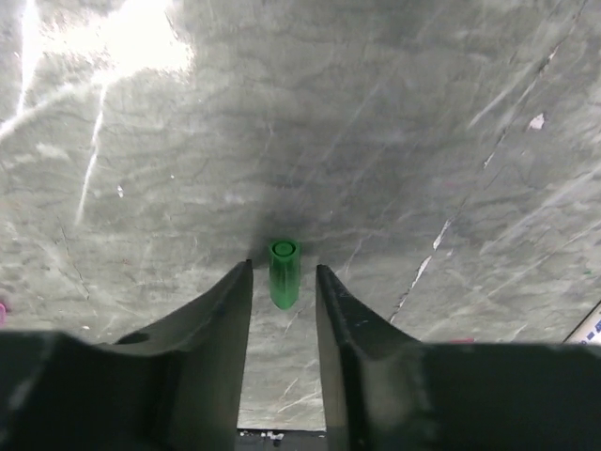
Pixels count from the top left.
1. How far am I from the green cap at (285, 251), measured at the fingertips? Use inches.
0.4
